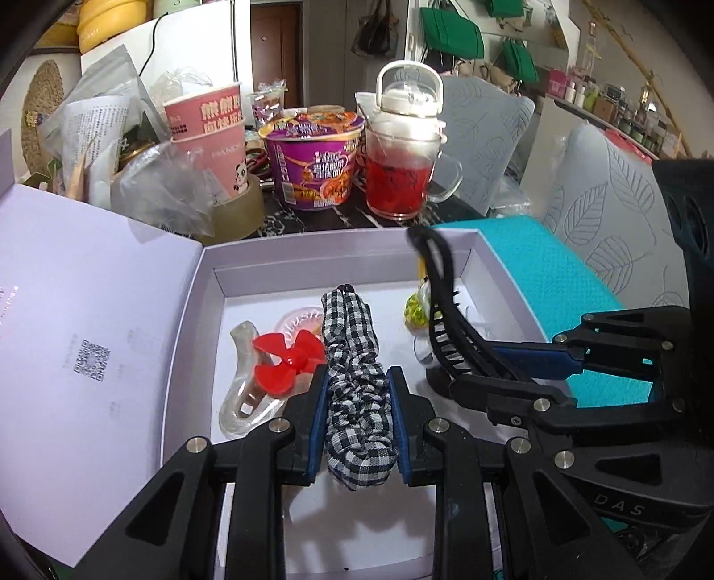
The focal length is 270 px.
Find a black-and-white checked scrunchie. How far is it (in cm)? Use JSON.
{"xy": [360, 445], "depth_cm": 8.2}
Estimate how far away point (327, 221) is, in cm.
32.0
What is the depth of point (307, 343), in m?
0.164
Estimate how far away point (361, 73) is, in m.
1.763
